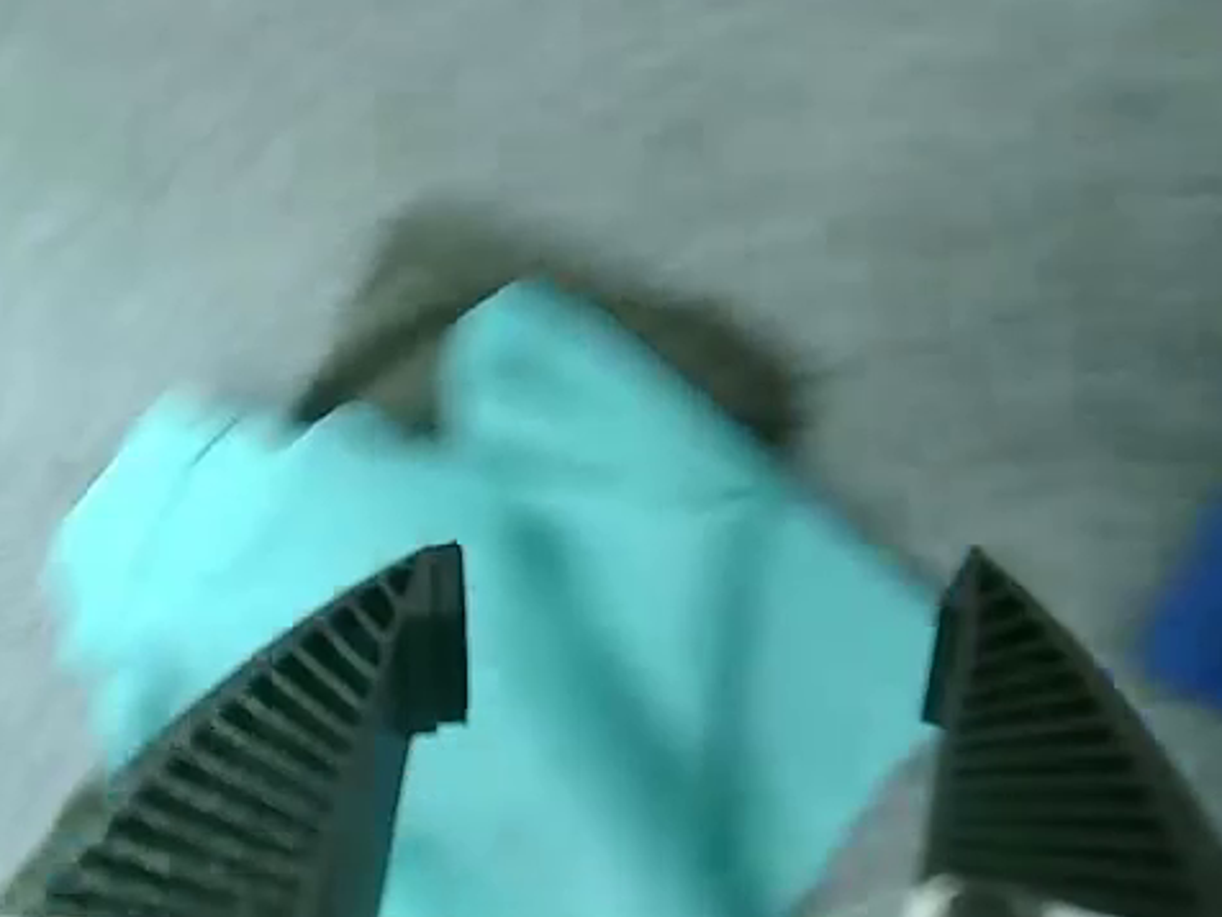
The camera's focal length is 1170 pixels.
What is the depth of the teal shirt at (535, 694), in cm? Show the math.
True size ~ 21.7 cm
Edge pixels: (183, 394), (789, 910)
Apparent size = sqrt((789 - 183)**2 + (910 - 394)**2) = 796 px
Distance = focal length * true size / apparent size = 1170 * 21.7 / 796 = 31.9 cm
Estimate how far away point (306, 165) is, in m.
0.346
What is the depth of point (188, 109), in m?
0.361
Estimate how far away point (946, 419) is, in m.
0.299
